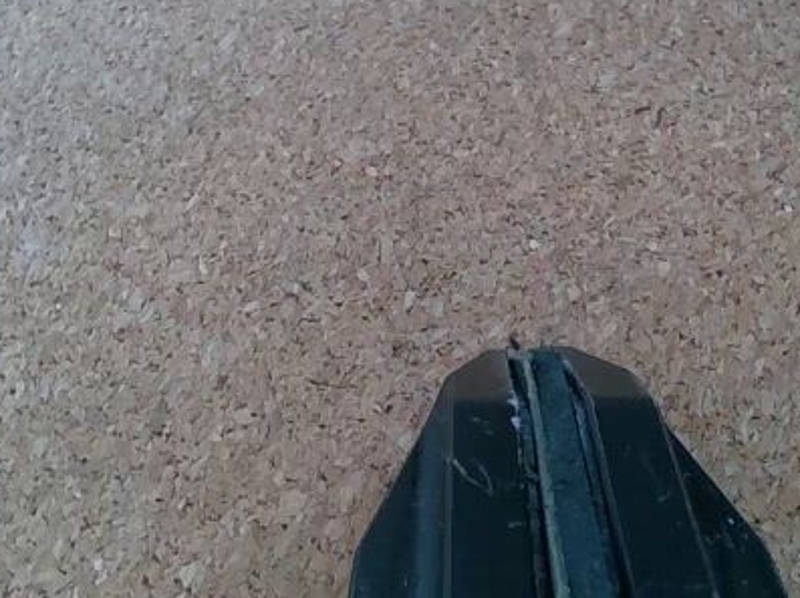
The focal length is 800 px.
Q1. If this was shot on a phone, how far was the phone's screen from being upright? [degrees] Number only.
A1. 58

